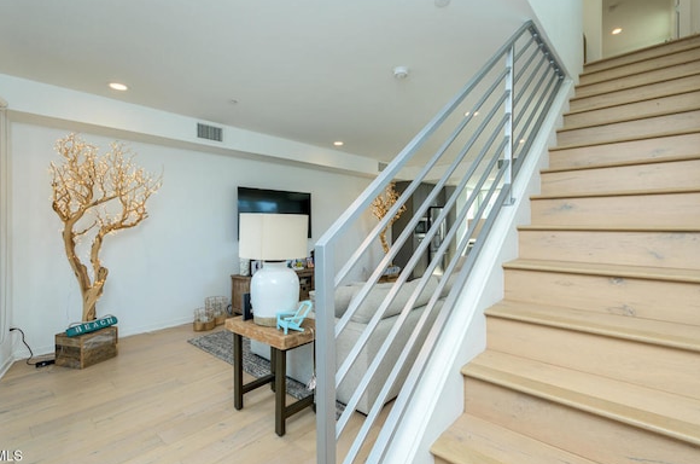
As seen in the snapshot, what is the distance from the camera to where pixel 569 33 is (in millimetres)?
2607

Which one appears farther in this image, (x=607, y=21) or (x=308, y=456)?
(x=607, y=21)

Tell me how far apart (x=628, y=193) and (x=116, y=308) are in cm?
450

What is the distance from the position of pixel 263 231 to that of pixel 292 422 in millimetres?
1175

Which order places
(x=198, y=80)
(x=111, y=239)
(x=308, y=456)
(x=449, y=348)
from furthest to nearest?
1. (x=111, y=239)
2. (x=198, y=80)
3. (x=308, y=456)
4. (x=449, y=348)

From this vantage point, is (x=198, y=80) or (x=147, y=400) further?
(x=198, y=80)

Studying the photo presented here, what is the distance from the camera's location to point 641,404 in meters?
0.94

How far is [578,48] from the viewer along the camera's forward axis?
2.93 metres

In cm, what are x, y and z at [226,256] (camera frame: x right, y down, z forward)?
(-168, 33, 455)

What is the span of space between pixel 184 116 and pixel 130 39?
1519mm

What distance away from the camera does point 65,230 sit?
2.95 m

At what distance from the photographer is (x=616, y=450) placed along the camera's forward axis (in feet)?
3.03

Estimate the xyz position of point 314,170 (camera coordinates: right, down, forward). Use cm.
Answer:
(-61, -105, 565)

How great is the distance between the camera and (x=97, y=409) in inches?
87.0

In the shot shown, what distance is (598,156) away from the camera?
1965 mm

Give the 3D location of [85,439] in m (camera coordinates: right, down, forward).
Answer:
(-1.48, 1.15, 1.91)

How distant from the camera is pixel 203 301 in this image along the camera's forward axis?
4.32 metres

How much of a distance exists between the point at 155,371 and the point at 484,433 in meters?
2.67

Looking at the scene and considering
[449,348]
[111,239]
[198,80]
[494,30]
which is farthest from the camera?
[111,239]

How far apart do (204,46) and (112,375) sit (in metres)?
2.62

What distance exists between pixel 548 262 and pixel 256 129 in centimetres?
373

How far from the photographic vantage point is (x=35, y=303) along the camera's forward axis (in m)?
3.19

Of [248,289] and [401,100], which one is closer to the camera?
[401,100]
